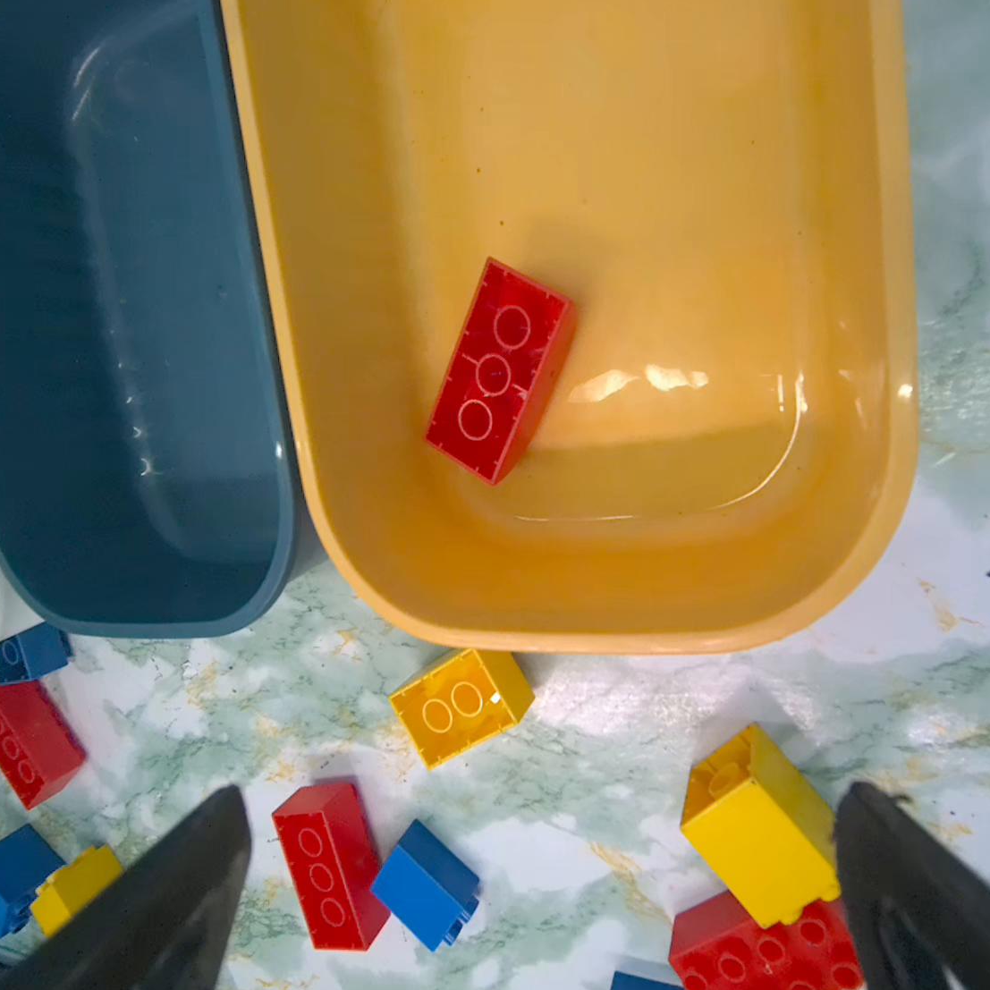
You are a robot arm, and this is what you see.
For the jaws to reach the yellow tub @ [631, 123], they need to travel 3 centimeters right, 10 centimeters up and 16 centimeters forward.
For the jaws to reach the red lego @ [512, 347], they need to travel 1 centimeter left, 4 centimeters up and 13 centimeters forward.
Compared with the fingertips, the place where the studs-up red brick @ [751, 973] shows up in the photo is lower.
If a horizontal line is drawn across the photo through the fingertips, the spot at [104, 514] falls above it.
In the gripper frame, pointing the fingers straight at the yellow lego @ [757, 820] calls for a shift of 7 centimeters right and 9 centimeters down.
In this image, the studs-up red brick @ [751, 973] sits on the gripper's right.
